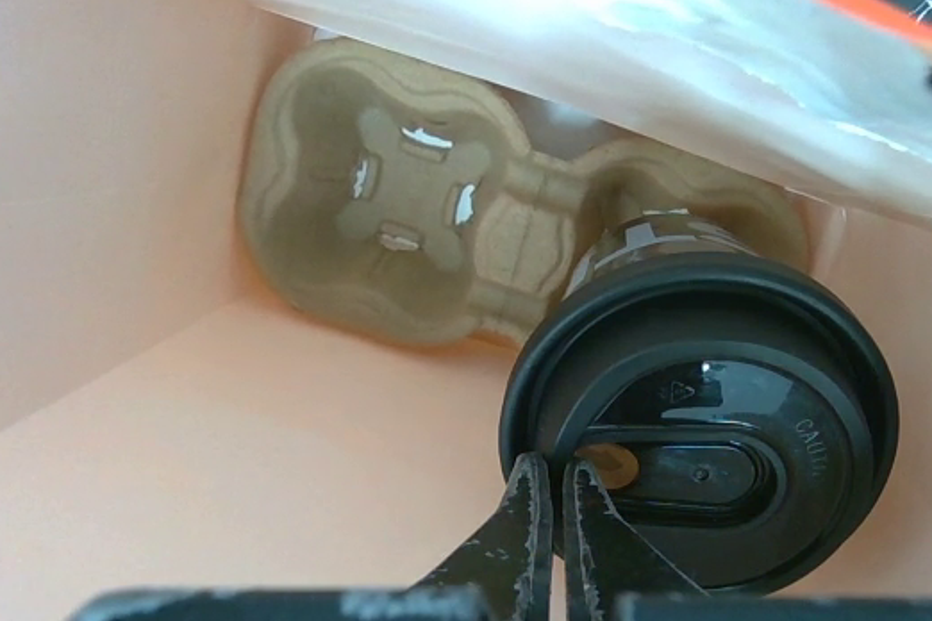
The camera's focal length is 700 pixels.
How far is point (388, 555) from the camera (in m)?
0.20
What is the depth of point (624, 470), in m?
0.15
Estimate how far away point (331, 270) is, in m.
0.28
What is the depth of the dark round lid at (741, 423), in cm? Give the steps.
True span ~ 7.8 cm
Edges: (552, 314), (875, 501)
Span in the image = sqrt((875 - 552)**2 + (501 - 314)**2) = 373 px
Distance from the camera = focal length * true span / span in the image = 700 * 7.8 / 373 = 14.6 cm
